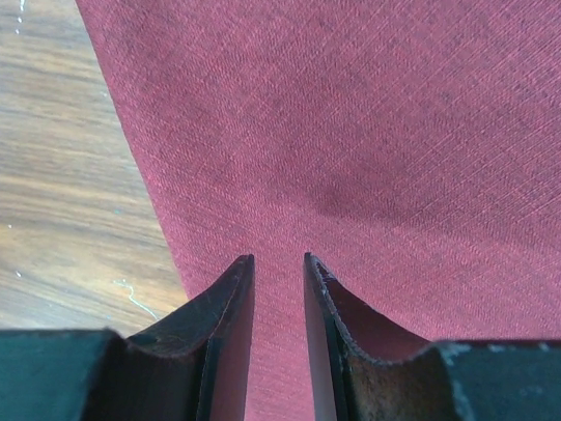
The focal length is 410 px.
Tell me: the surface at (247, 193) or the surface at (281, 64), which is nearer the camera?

surface at (281, 64)

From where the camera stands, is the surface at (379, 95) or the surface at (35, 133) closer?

surface at (379, 95)

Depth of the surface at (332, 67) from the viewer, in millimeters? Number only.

137

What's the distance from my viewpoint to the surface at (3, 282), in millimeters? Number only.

281

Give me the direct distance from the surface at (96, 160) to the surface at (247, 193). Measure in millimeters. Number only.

74

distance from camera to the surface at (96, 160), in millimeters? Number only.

190

